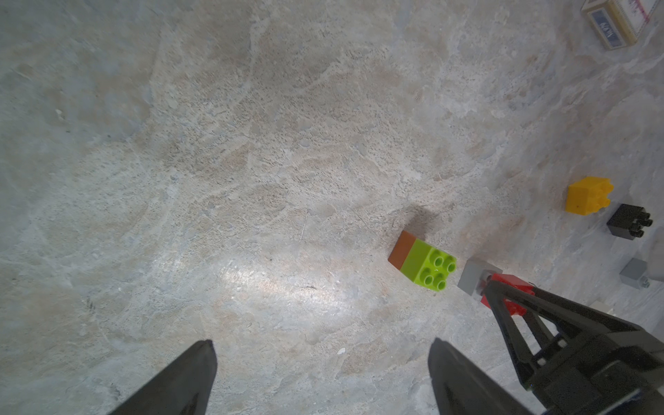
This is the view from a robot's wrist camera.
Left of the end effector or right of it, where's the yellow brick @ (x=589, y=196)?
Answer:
right
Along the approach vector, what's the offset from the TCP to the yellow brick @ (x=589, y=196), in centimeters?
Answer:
17.0
